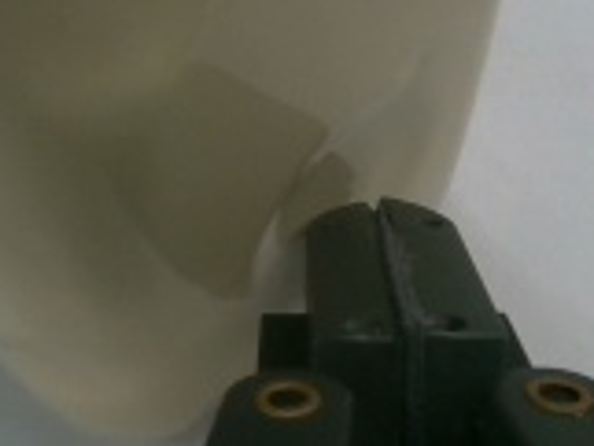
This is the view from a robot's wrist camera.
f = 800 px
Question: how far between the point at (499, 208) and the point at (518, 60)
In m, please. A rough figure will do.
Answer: About 0.04 m apart.

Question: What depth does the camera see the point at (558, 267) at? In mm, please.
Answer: Estimated at 140 mm.

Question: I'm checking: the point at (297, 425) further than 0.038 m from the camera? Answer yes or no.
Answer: yes

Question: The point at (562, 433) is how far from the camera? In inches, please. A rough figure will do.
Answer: Approximately 3 in.

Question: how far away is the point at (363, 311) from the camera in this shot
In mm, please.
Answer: It's 84 mm away.

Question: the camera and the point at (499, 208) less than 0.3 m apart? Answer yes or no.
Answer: yes

